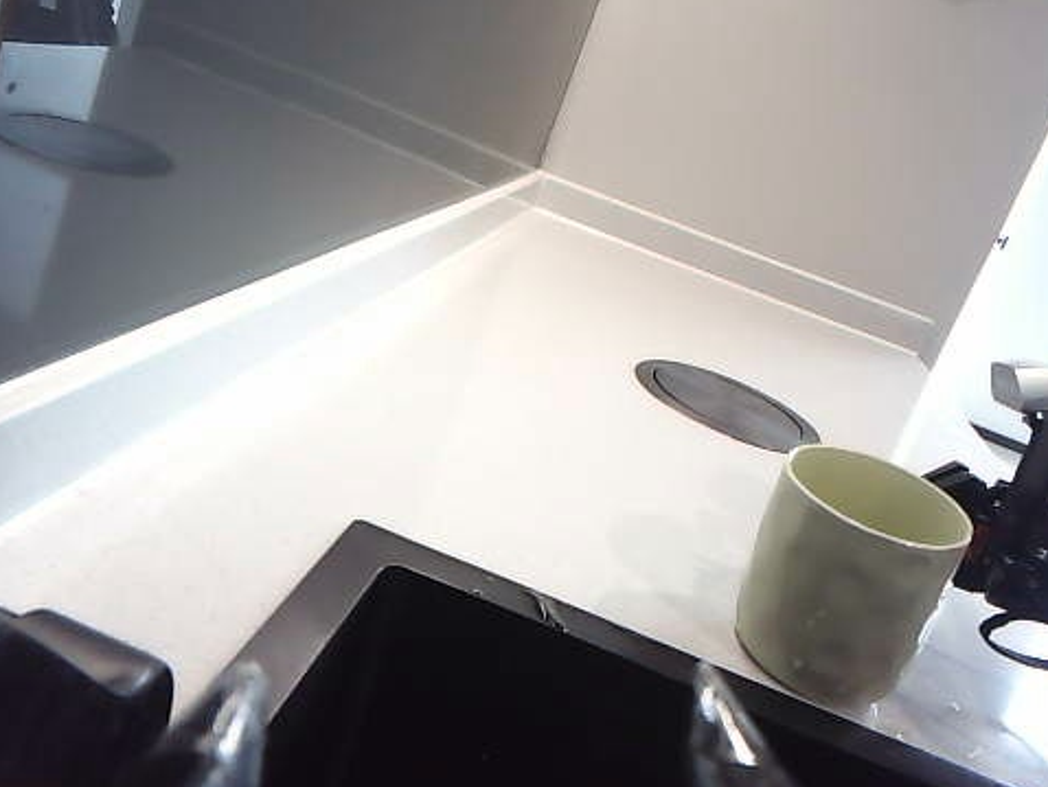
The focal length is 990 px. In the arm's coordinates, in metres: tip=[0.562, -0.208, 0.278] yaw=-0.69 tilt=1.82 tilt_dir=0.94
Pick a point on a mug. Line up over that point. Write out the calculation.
Mug: pixel (862, 544)
Spot straight below the gripper: below the picture
Offset right in the picture ≈ 0.166 m
Offset up in the picture ≈ 0.314 m
Picture right, in the arm's axes = (cos(yaw), sin(yaw)) = (cos(-0.69), sin(-0.69)) = (0.771, -0.637)
Picture up, in the arm's axes = (-sin(yaw), cos(yaw)) = (0.637, 0.771)
Move = offset right × picture right + offset up × picture up = 0.166 × (0.771, -0.637) + 0.314 × (0.637, 0.771) = (0.328, 0.136) m
Goal = tip + move = (0.562, -0.208) + (0.328, 0.136) = (0.890, -0.072) m
Distance to move = √(0.328² + 0.136²) = 0.355 m
Lined up before the move (within 0.02 m)? 0.355 ≥ 0.02, so no
